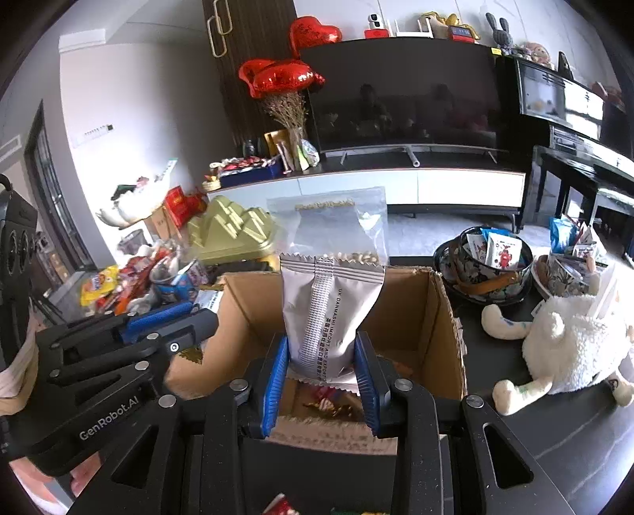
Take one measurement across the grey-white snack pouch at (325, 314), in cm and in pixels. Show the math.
Actual span ≈ 5.7 cm
Edges: (316, 379), (333, 258)
Apparent span = √((333 − 316)² + (379 − 258)²) = 122 px
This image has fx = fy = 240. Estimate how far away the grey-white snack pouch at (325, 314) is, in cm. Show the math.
Depth = focal length × actual span / apparent span = 240 × 5.7 / 122 = 11.2 cm
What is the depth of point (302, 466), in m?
0.216
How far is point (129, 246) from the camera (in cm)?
159.3
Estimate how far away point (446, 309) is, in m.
0.180
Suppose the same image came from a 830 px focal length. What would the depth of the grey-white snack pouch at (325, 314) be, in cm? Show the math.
Depth = focal length × actual span / apparent span = 830 × 5.7 / 122 = 38.8 cm
